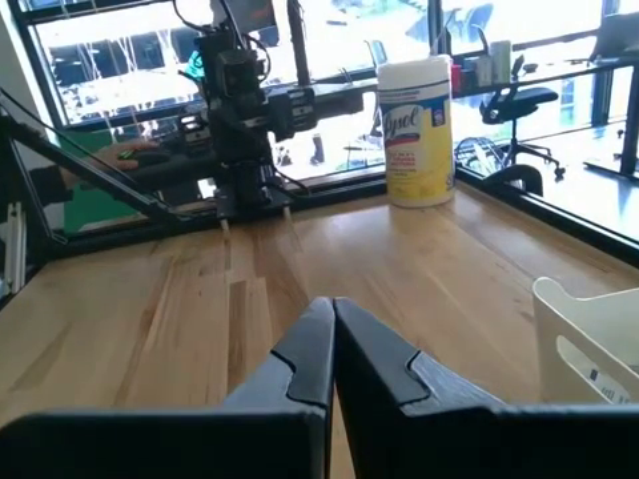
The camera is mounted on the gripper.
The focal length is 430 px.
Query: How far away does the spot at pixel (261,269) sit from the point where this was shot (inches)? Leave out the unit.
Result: 22.0
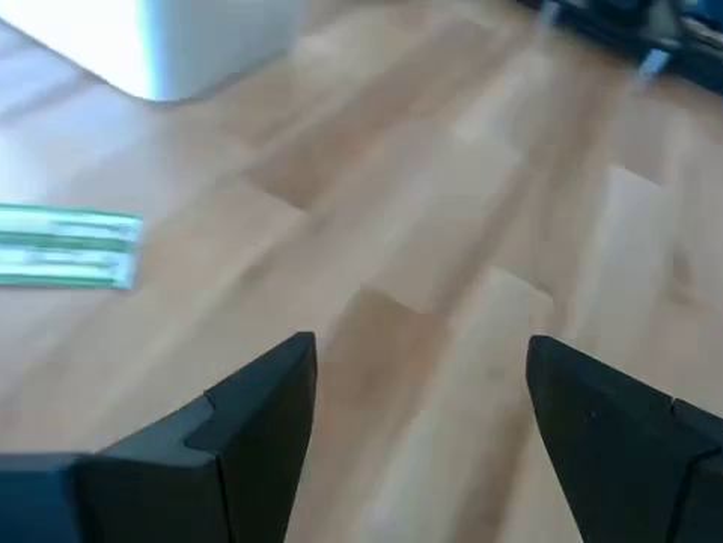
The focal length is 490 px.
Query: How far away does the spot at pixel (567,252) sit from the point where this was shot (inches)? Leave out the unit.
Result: 9.9
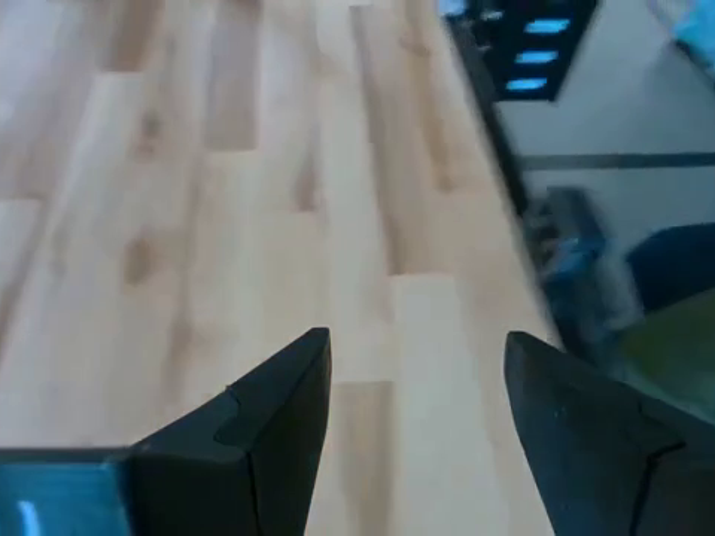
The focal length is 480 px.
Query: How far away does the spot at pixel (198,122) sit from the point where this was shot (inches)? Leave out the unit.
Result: 15.2
